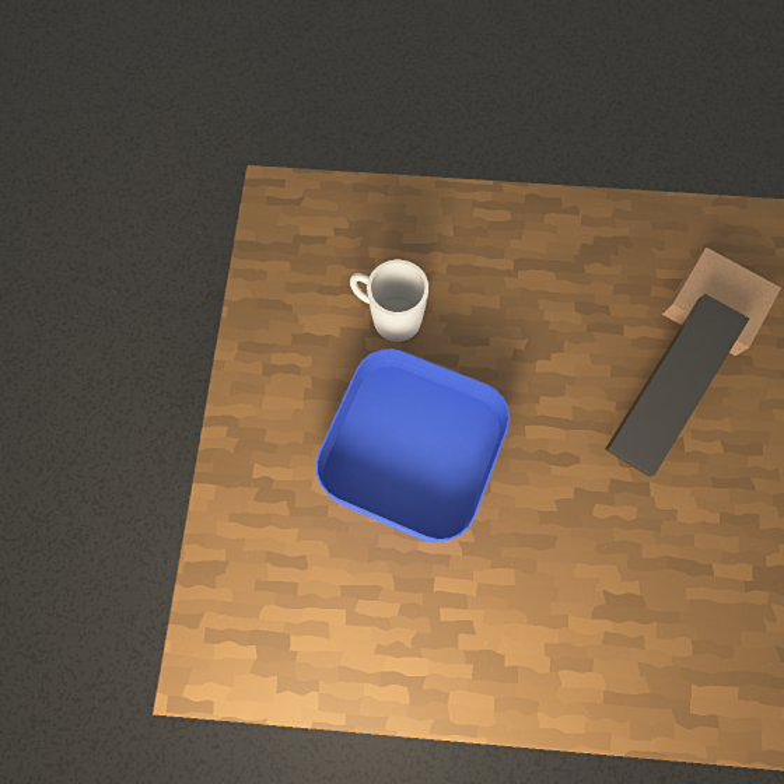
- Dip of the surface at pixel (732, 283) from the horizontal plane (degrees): 0
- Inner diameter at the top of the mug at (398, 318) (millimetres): 68
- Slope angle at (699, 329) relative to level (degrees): 9
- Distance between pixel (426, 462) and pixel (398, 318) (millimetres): 193
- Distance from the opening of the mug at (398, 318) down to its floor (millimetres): 96
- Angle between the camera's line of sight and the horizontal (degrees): 74
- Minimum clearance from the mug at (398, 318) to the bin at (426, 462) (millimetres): 31
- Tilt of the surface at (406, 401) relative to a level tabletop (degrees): 0
